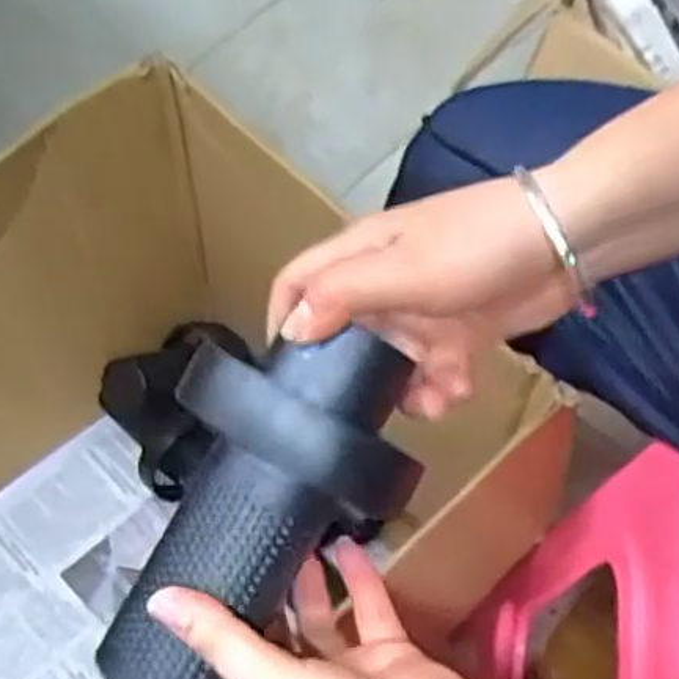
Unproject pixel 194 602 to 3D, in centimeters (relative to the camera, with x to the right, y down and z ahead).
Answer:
(-5.2, 9.4, 33.7)

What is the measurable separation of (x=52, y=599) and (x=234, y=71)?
669 mm

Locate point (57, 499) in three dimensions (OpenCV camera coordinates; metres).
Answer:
(-0.285, 0.161, 0.960)

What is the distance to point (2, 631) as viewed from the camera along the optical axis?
2.904 ft

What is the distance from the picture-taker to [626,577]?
0.519 metres

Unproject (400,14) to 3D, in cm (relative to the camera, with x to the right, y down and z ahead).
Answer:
(8.1, -43.2, 131.5)

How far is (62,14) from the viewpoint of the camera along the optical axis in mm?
1522

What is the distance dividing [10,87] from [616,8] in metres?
1.075

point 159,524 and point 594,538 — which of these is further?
point 159,524

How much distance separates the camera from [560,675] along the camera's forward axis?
2.946ft

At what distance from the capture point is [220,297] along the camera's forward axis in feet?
3.172

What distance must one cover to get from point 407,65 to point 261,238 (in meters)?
0.463

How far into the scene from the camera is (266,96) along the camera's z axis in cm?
122.0

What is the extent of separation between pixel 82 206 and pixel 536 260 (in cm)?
57.2

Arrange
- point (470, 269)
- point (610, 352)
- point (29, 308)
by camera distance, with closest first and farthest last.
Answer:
1. point (470, 269)
2. point (610, 352)
3. point (29, 308)

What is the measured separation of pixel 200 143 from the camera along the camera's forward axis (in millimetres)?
812

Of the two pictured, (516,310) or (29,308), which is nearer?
(516,310)

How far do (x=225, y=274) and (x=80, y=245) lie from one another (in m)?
0.146

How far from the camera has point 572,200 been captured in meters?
0.342

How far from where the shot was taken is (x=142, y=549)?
36.69 inches

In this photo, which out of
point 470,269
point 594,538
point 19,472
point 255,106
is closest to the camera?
point 470,269

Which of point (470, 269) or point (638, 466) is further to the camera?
point (638, 466)

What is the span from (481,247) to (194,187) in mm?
550
